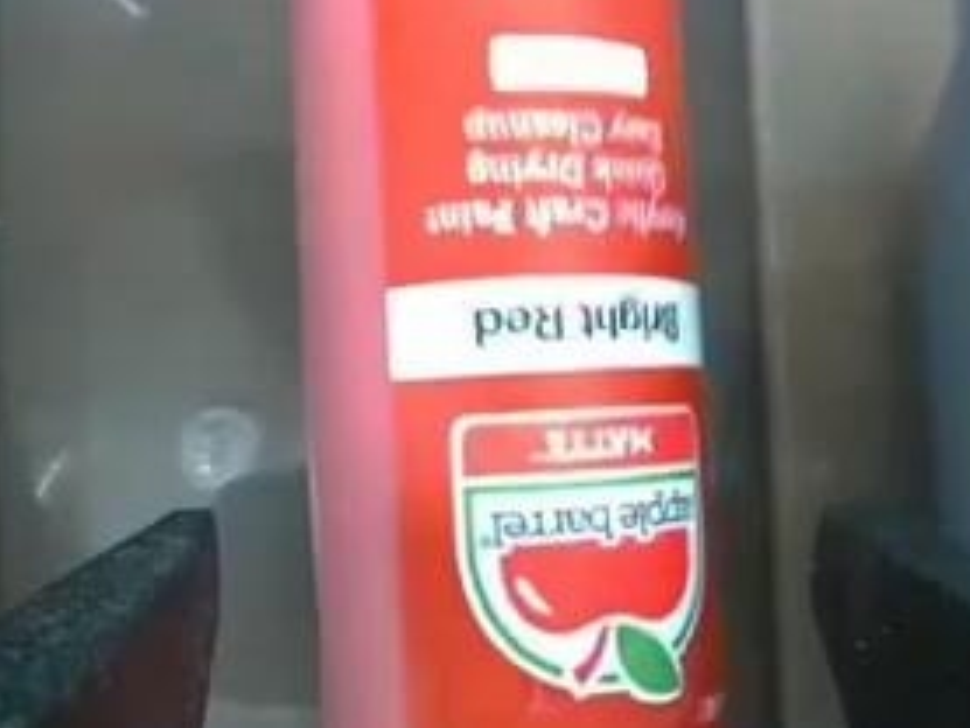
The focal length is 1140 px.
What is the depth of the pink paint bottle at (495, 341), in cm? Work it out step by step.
Real size ≈ 3.8 cm
Edges: (307, 350), (699, 333)
Size in the image = sqrt((699 - 307)^2 + (350 - 333)^2) = 392 px
Depth = focal length * real size / size in the image = 1140 * 3.8 / 392 = 11.1 cm
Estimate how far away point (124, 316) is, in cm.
17.6
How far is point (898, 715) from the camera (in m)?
0.091
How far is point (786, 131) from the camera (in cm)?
16.6
